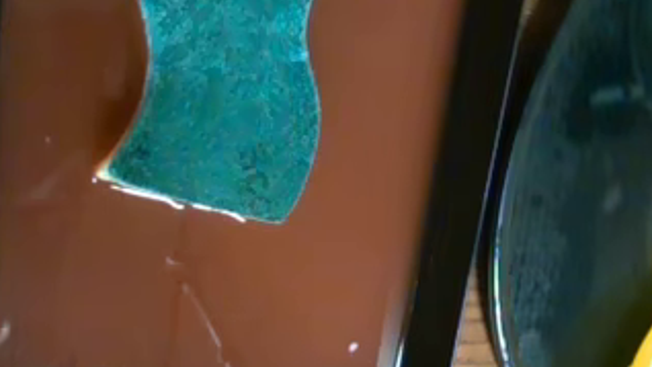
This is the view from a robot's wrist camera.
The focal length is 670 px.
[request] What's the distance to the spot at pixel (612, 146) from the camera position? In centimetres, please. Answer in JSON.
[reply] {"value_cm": 32.8}
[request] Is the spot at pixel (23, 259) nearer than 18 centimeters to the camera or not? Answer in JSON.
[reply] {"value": false}
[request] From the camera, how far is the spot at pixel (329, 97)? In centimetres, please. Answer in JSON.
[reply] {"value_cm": 26.8}
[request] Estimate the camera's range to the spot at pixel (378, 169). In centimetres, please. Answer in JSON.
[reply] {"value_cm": 28.2}
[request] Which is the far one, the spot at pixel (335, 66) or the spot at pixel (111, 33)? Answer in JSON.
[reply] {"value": "spot at pixel (335, 66)"}
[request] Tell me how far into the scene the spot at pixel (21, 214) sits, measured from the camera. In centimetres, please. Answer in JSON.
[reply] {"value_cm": 23.2}
